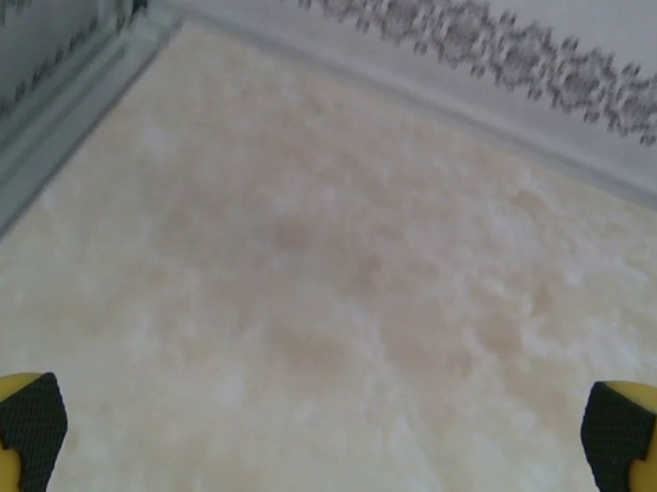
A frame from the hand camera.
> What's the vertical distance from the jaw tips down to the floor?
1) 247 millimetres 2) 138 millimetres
1)
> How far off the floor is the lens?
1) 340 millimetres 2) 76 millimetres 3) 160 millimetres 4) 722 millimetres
1)
